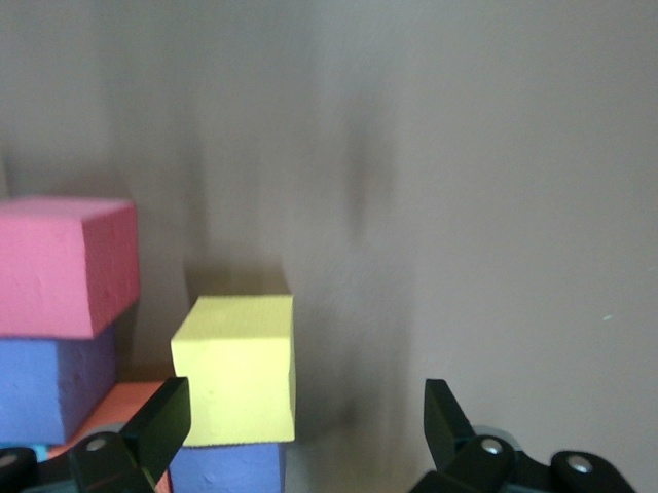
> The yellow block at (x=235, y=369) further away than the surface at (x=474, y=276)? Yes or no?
No
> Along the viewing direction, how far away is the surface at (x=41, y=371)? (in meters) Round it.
0.19 meters.
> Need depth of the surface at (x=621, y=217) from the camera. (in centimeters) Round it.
It's roughly 26 centimeters from the lens.
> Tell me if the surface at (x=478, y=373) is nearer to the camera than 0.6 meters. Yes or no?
Yes
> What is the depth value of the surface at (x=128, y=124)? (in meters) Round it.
Depth: 0.22 meters.
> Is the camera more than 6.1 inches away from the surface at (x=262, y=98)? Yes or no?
Yes
